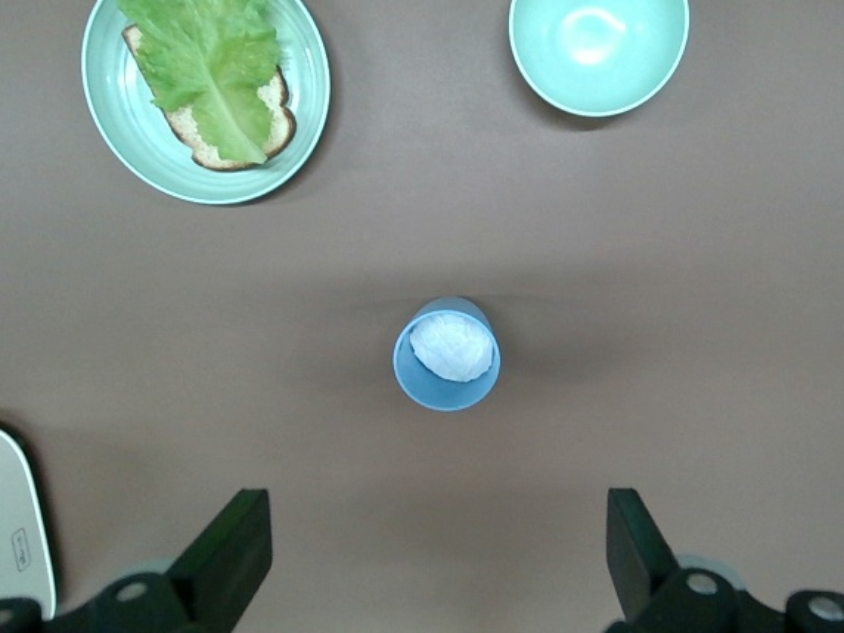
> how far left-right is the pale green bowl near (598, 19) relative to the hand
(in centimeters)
right by 11 centimeters
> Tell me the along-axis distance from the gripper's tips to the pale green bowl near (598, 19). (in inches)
13 inches
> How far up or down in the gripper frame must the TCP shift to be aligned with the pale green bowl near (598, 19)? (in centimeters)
up by 25 centimeters
